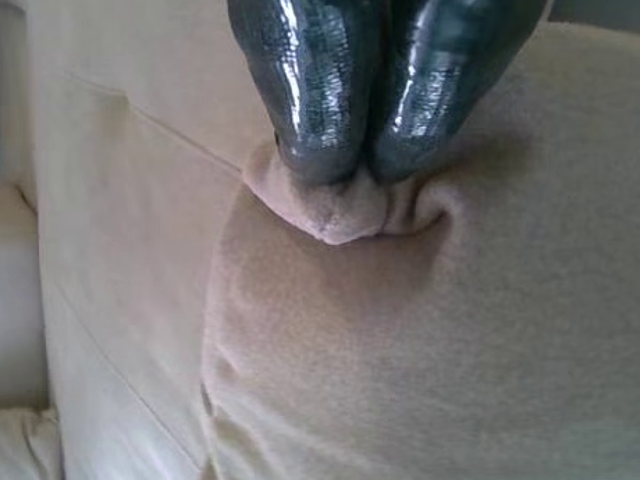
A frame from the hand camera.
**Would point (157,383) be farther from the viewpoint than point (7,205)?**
No

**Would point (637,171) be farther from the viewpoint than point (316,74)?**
Yes

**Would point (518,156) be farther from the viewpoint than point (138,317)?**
No

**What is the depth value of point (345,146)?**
~0.075 m

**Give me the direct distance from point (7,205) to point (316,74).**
~0.984 m

